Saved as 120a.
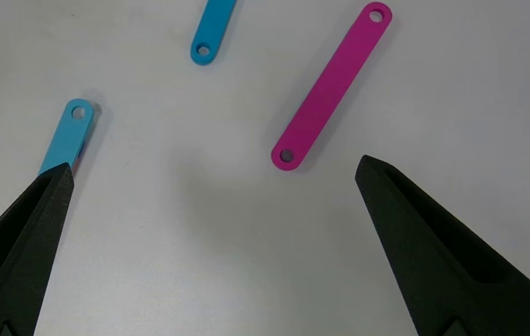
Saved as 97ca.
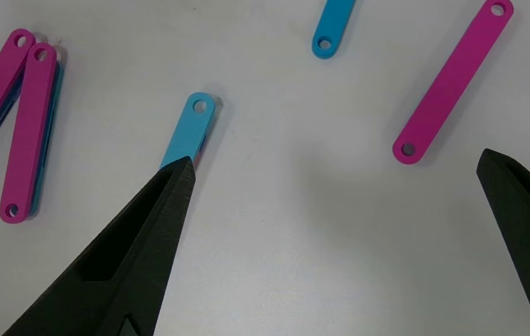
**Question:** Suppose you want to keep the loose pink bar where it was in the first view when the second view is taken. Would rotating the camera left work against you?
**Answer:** yes

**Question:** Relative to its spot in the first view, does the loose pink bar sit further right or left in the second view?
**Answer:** right

